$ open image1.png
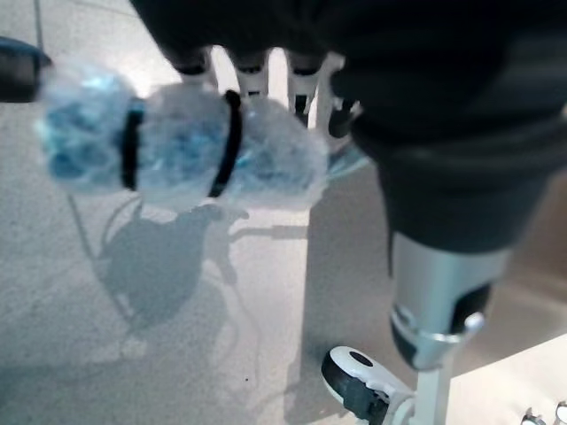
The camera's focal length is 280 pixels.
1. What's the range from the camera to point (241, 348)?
45.0 cm
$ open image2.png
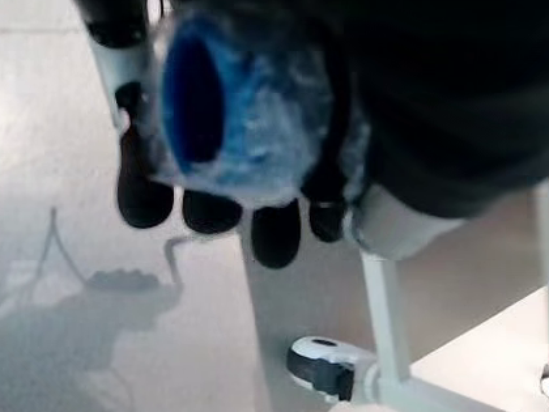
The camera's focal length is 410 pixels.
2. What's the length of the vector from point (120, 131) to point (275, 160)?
5.2 cm
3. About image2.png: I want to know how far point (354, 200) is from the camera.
10.3 cm
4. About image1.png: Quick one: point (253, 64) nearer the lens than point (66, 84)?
no
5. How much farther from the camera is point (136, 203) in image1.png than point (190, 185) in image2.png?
27.6 cm
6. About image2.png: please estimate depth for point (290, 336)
66.6 cm
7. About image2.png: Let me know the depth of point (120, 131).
11.6 cm
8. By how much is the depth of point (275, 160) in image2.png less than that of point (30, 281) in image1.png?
24.3 cm
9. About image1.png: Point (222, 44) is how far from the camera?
8.7 cm
